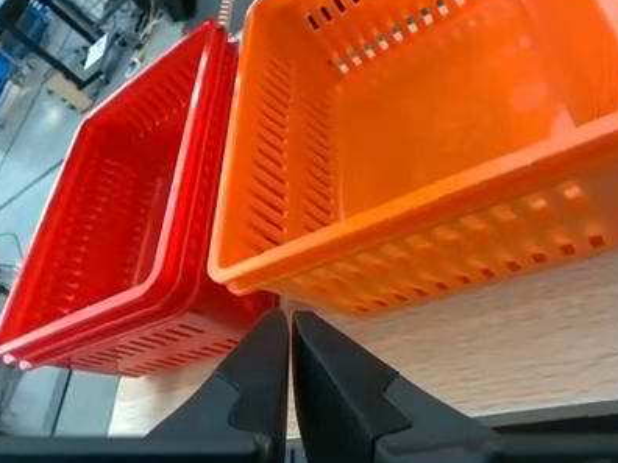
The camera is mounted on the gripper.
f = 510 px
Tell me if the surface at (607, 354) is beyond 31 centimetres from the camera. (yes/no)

No.

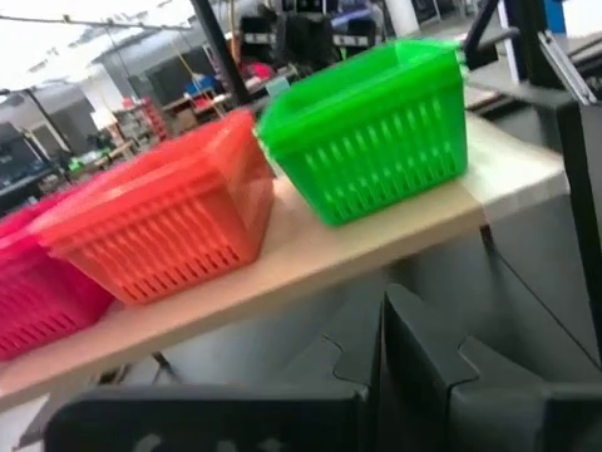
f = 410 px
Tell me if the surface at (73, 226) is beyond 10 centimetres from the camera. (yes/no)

Yes.

